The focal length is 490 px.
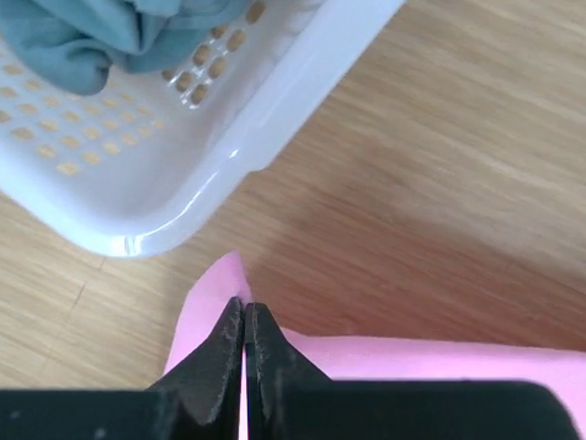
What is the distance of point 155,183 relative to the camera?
7.43 inches

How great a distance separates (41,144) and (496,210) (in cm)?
21.2

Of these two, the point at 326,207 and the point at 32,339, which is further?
the point at 32,339

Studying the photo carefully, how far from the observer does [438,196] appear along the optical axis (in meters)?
0.254

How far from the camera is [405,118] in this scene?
0.811 ft

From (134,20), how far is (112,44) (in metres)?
0.014

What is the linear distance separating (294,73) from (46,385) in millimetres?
276

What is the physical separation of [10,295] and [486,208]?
28.6 centimetres

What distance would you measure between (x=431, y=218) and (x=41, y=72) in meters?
0.195

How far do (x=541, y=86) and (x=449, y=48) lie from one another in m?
0.046

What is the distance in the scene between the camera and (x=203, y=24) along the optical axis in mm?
230

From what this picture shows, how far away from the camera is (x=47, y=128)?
0.594 ft

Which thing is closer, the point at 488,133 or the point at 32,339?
the point at 488,133

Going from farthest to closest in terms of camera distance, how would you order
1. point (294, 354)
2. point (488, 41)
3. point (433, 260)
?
point (433, 260) → point (488, 41) → point (294, 354)

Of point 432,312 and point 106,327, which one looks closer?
point 432,312

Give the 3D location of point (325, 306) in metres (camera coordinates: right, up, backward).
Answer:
(0.018, -0.049, -0.273)

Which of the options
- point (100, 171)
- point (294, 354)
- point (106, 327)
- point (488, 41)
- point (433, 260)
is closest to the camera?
point (294, 354)

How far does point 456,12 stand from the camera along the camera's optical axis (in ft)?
0.770

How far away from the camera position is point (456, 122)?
0.245 meters

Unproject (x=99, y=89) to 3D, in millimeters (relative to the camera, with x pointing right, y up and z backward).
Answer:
(-86, 58, -211)

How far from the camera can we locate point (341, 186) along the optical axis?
0.257 m

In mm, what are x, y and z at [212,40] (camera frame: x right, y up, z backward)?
(-41, 90, -247)

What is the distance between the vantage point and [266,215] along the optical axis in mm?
265
